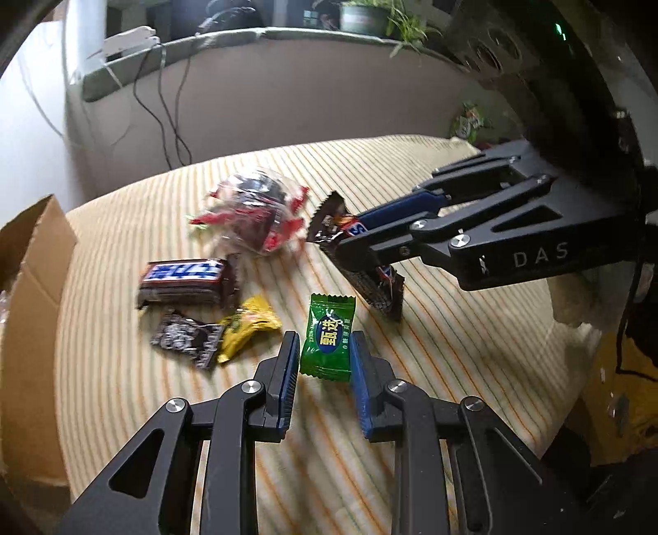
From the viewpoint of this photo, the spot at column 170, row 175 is 23.7 cm away.
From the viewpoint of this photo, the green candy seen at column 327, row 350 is 10.9 cm away.
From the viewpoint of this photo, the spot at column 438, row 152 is 33.4 cm away.
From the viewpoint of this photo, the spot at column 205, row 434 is 6.1 cm away.
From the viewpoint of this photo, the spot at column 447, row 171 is 11.5 cm away.
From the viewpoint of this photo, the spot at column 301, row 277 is 16.7 cm away.
